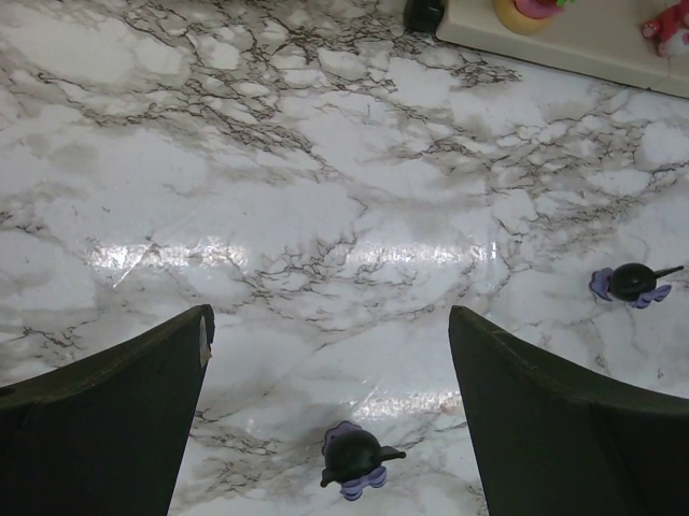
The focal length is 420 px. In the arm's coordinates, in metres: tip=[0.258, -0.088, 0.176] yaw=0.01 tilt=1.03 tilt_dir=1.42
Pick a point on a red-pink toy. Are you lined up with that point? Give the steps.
Red-pink toy: at (669, 27)
Going straight down, the gripper lands at: (280, 318)
Error right in the picture ≈ 0.329 m
Error up in the picture ≈ 0.252 m
Picture right, in the arm's axes = (cos(yaw), sin(yaw)) = (cos(0.01), sin(0.01)) = (1.000, 0.010)
Picture up, in the arm's axes = (-sin(yaw), cos(yaw)) = (-0.010, 1.000)
Move = error right × picture right + error up × picture up = 0.329 × (1.000, 0.010) + 0.252 × (-0.010, 1.000) = (0.326, 0.255) m
Target = tip + move = (0.258, -0.088) + (0.326, 0.255) = (0.584, 0.167) m
Distance to move = √(0.326² + 0.255²) = 0.414 m
Lined up (within 0.02 m)? 0.414 ≥ 0.02, so no
